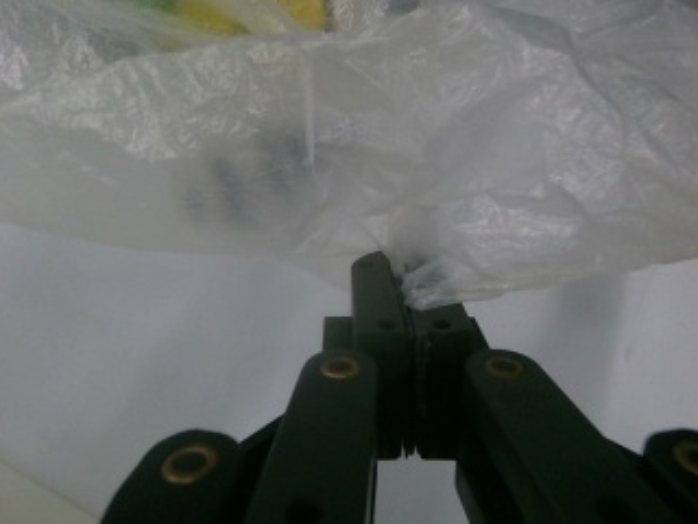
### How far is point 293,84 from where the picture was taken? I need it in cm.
12.3 centimetres

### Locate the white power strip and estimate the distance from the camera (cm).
can't see any white power strip

